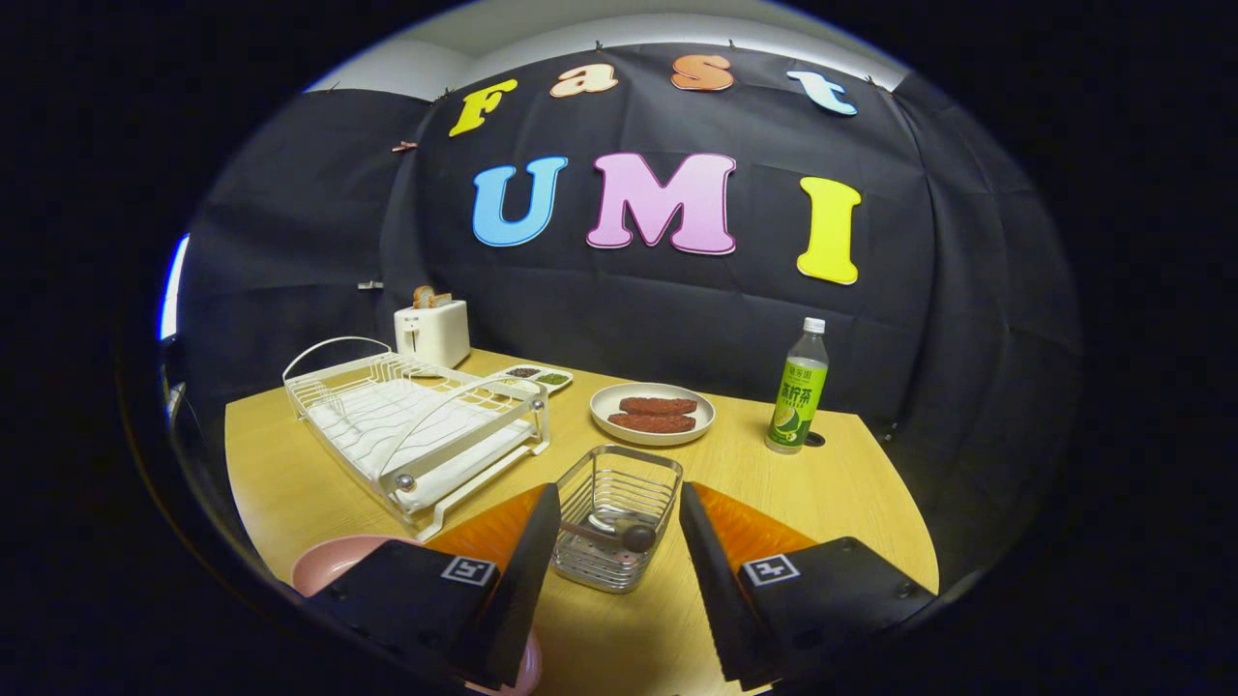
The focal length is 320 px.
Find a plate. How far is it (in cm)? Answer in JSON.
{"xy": [604, 404], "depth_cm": 50.5}
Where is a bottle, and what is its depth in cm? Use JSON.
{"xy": [806, 365], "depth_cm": 35.3}
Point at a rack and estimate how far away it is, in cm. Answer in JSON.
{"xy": [475, 431], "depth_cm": 27.6}
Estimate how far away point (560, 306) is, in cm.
73.8
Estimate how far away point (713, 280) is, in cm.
63.5
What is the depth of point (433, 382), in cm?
55.7
